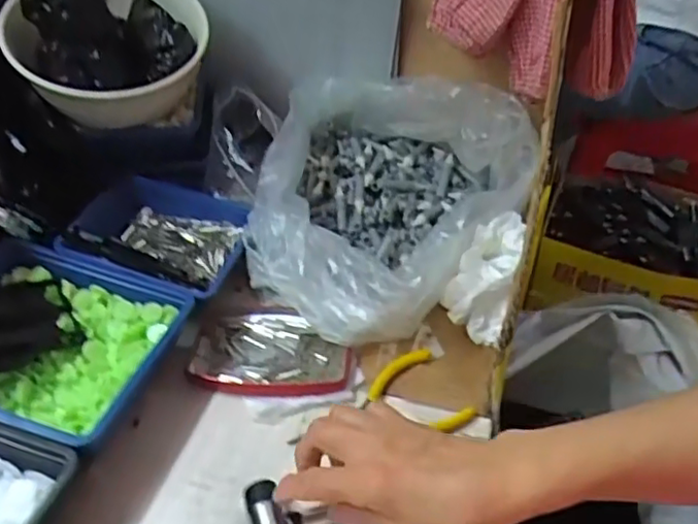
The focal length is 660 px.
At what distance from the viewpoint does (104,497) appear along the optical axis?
455mm

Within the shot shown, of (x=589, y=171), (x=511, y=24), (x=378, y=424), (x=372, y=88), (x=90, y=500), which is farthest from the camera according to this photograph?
(x=589, y=171)

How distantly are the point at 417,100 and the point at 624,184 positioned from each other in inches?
28.92

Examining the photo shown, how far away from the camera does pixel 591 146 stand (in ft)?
3.853

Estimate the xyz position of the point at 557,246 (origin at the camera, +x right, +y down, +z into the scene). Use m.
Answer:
(0.327, -0.025, 1.043)

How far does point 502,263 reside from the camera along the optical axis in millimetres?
546

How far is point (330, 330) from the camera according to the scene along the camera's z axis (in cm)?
50.8

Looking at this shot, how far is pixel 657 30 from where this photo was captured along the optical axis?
3.500 ft

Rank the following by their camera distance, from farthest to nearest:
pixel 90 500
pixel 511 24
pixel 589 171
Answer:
pixel 589 171
pixel 511 24
pixel 90 500

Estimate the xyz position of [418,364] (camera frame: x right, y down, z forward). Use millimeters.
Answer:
(53, 79, 510)

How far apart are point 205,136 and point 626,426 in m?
0.426

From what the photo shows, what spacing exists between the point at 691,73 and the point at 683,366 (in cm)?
68.3

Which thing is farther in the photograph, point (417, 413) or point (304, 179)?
point (304, 179)

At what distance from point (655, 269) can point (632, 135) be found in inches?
11.64

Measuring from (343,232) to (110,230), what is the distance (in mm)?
211

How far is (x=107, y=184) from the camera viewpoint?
602mm

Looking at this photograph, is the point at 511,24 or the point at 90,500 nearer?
the point at 90,500

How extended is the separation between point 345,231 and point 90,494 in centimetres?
30.7

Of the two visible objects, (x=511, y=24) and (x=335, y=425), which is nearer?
(x=335, y=425)

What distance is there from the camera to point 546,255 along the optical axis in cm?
105.0

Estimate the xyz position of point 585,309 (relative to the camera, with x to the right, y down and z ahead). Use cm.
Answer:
(22.7, 4.6, 63.8)

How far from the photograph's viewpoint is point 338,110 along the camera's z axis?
25.51 inches

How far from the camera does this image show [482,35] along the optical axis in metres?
0.536
